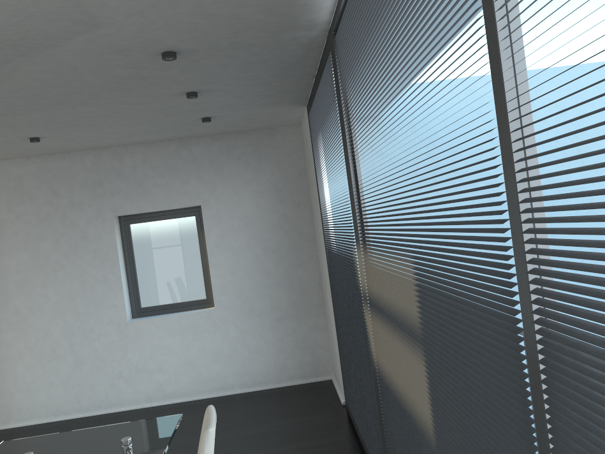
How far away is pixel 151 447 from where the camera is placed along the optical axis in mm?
2581

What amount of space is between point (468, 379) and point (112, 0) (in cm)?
207

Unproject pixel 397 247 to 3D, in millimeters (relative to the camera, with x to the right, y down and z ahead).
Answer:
(364, 79, 2161)

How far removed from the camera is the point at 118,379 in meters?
5.84

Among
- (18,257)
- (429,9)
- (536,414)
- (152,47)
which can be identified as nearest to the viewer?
(536,414)

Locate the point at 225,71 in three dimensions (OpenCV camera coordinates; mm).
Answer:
(-492, -1003, 3653)

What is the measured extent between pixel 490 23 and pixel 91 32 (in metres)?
2.22

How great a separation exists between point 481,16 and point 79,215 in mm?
5409

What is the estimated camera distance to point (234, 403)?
5545 millimetres

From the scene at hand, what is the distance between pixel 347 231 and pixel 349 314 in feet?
2.24

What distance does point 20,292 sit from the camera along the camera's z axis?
19.0 feet

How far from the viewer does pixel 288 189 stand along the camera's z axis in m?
5.95

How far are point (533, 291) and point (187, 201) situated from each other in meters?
5.14

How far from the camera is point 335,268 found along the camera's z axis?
444 cm

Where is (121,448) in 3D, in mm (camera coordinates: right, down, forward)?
(-839, 1026, 2625)

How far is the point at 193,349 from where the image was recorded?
5.89 m

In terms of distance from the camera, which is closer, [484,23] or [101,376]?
[484,23]

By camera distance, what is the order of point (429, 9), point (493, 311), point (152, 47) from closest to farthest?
point (493, 311)
point (429, 9)
point (152, 47)

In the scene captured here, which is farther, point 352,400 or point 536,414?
point 352,400

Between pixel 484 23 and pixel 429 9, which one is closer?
pixel 484 23

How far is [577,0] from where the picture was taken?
0.79 m

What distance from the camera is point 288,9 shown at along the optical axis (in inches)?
109

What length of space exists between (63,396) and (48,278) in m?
1.22
